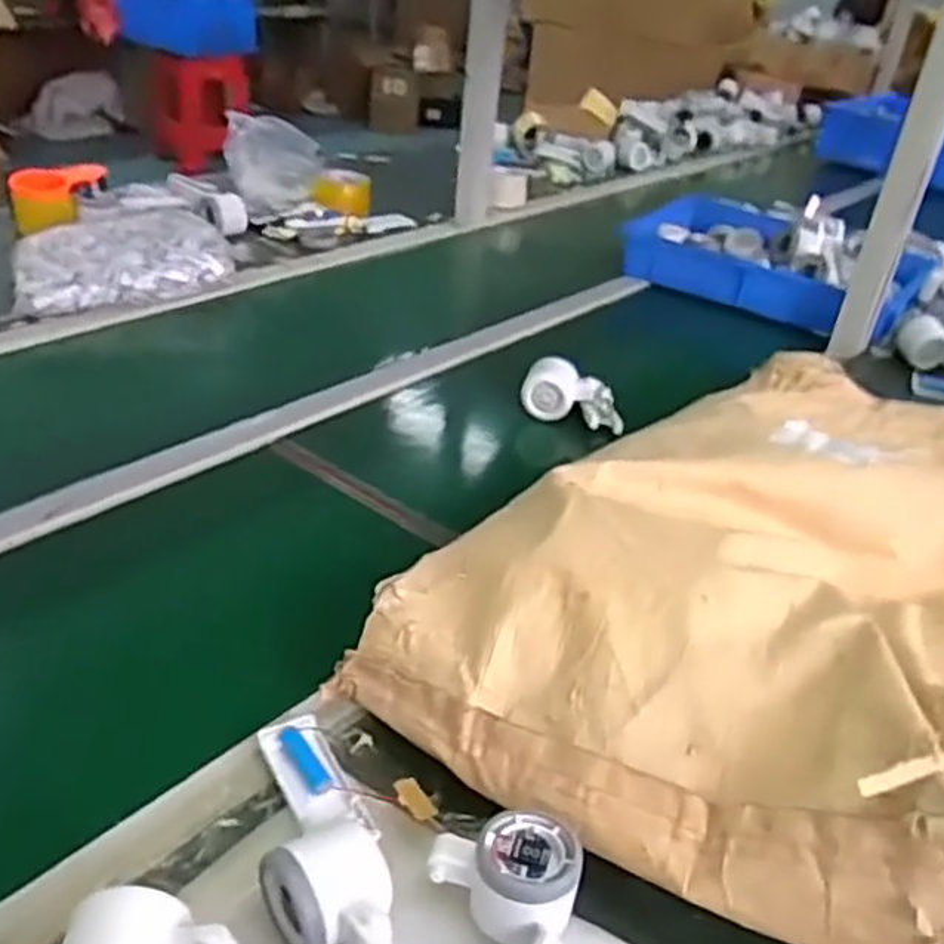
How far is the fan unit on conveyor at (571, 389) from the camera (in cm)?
99.8
